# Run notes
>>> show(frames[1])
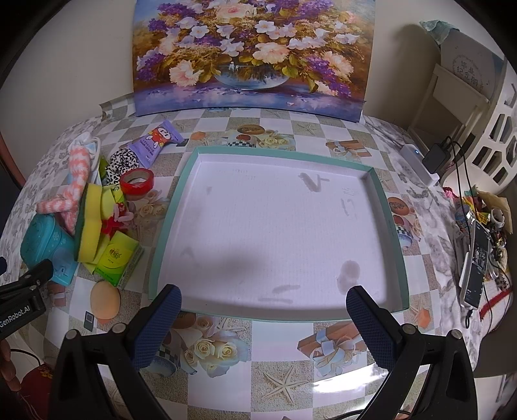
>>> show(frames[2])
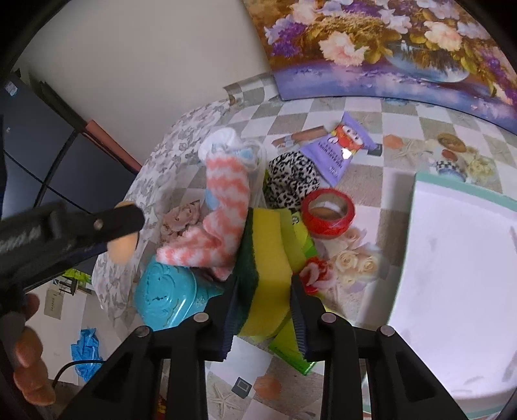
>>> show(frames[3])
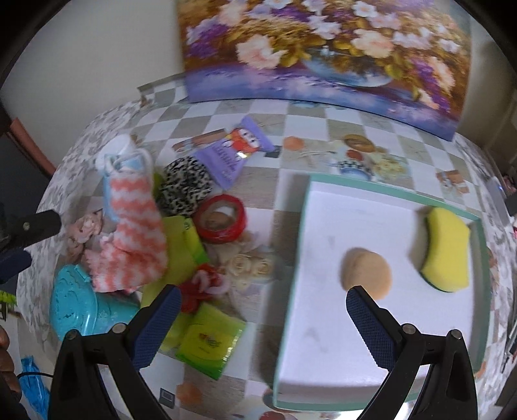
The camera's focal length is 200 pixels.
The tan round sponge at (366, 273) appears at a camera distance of 167 mm.
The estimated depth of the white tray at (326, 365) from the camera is 149 mm.
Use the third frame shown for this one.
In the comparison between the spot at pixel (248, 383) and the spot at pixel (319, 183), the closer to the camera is the spot at pixel (248, 383).
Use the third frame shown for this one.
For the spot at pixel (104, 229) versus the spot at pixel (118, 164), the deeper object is the spot at pixel (104, 229).
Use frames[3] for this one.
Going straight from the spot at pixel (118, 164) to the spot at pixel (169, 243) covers 94 mm.
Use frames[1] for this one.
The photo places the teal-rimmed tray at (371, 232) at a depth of 253 mm.
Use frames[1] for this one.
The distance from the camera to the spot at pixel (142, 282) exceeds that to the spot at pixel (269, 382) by 44 mm.
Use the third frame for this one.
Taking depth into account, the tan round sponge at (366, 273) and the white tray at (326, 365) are 97 mm apart.
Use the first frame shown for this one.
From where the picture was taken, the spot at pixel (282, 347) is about 180 mm away.
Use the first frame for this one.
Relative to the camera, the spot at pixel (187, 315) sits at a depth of 191 mm.
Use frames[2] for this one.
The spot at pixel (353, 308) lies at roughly 164 mm from the camera.
